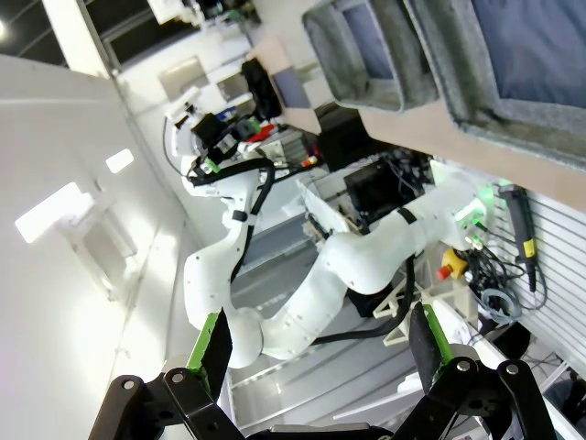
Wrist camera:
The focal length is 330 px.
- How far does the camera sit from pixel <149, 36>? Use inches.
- 188.0 inches
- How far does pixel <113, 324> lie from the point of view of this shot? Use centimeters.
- 222.5 centimeters
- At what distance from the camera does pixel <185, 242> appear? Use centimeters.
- 496.1 centimeters
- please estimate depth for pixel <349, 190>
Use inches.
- 109.3 inches
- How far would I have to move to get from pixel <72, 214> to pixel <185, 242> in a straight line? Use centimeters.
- 263.0 centimeters
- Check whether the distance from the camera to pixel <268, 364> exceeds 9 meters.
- No
